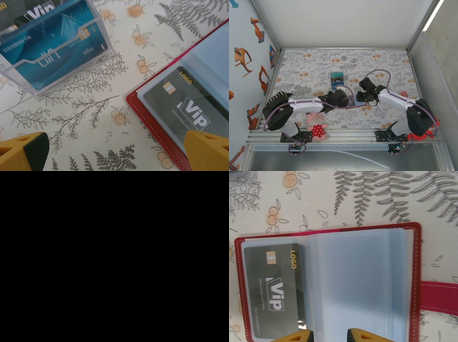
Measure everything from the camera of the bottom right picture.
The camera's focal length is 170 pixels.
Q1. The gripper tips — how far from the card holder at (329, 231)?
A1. 8.4 cm in a straight line.

